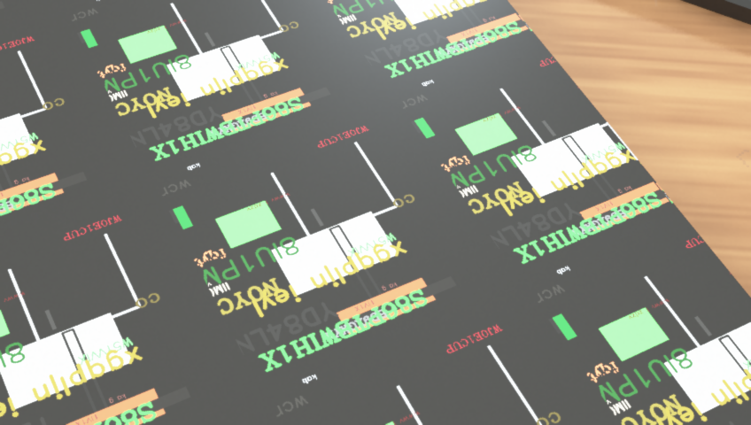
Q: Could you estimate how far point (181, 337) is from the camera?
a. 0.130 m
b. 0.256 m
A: b
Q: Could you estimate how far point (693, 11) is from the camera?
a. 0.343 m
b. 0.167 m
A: a
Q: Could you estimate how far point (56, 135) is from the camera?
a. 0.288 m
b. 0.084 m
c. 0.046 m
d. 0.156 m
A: a
